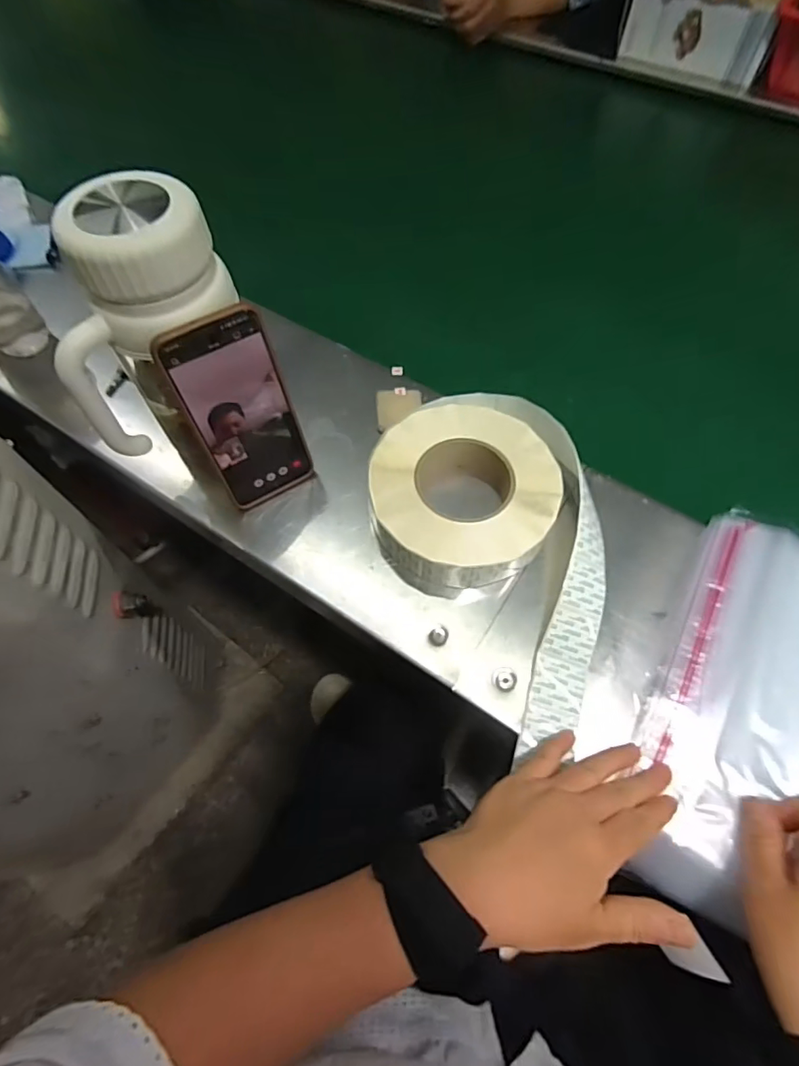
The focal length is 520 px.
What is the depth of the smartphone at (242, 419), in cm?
40.0
